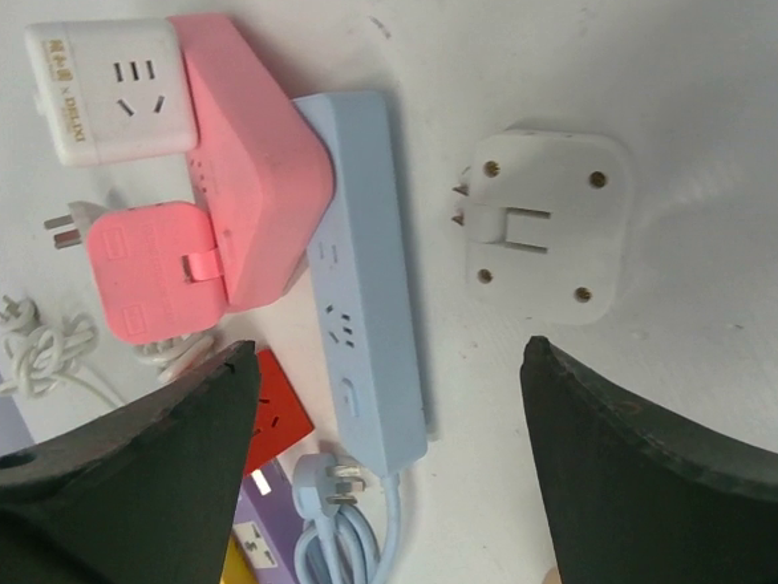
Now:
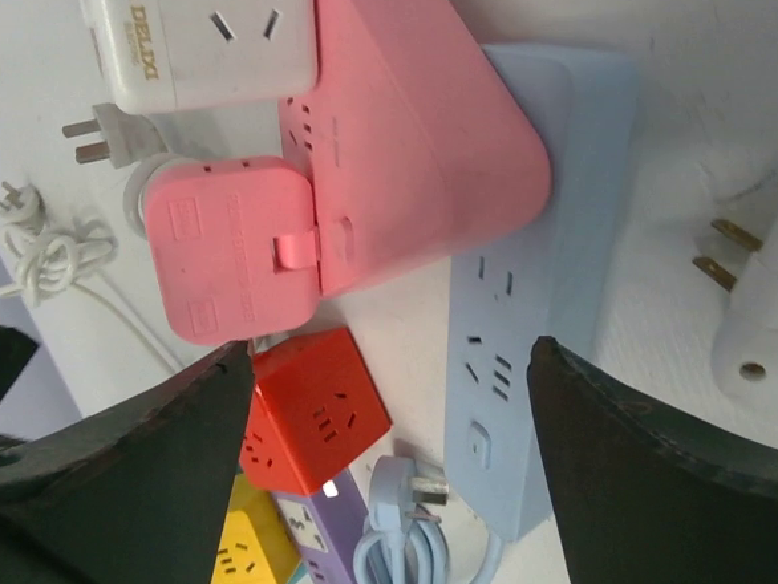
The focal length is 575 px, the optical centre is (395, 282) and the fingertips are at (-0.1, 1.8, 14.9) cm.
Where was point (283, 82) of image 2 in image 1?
[173, 140]
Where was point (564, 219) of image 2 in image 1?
[350, 196]
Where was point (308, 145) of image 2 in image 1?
[204, 189]
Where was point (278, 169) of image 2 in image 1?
[181, 205]
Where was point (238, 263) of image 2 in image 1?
[157, 276]
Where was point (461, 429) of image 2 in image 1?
[338, 390]
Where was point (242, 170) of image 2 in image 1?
[155, 207]
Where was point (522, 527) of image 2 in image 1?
[389, 459]
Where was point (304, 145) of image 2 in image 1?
[202, 190]
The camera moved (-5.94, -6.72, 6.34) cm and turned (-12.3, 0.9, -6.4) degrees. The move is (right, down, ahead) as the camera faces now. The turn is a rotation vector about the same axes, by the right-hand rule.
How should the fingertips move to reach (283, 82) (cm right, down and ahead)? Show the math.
Match in image 1: (173, 140)
Lens distortion: small
With the camera's turn undone = (173, 140) rotated by (12.3, -0.9, 6.4) degrees = (169, -30)
Disparity in x = 169 - 283 = -114 px
Pixels from centre = 169 - 395 = -226 px
Depth = (focal length · move right - pixels from centre · move ahead) / disparity = (575 · (-5.94) - (-226) · 6.34) / (-114) = (-3415.5 - (-1432.84)) / (-114) = -1982.66 / (-114) = 17.4 cm
Right of the camera = (x - centre x) · depth / focal length = (283 - 395) · 17.4 / 575 = -3.4 cm
Down from the camera = (y - centre y) · depth / focal length = (82 - 282) · 17.4 / 575 = -6.1 cm
Offset = (right, down, depth) - fingertips = (-3.4, -6.1, 17.4) - (-0.1, 1.8, 14.9) = (-3.3, -7.9, 2.5) cm
Between the fingers? no
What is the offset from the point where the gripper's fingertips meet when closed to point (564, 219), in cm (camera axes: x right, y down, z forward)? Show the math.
Match in image 1: (350, 196)
Lens distortion: small
With the camera's turn undone = (350, 196) rotated by (12.3, -0.9, 6.4) degrees = (356, 58)
Disparity in x = 356 - 564 = -208 px
Pixels from centre = 356 - 395 = -39 px
Depth = (focal length · move right - pixels from centre · move ahead) / disparity = (575 · (-5.94) - (-39) · 6.34) / (-208) = (-3415.5 - (-247.26)) / (-208) = -3168.24 / (-208) = 15.2 cm
Right of the camera = (x - centre x) · depth / focal length = (564 - 395) · 15.2 / 575 = 4.5 cm
Down from the camera = (y - centre y) · depth / focal length = (219 - 282) · 15.2 / 575 = -1.7 cm
Offset = (right, down, depth) - fingertips = (4.5, -1.7, 15.2) - (-0.1, 1.8, 14.9) = (4.6, -3.5, 0.3) cm
Between the fingers? no
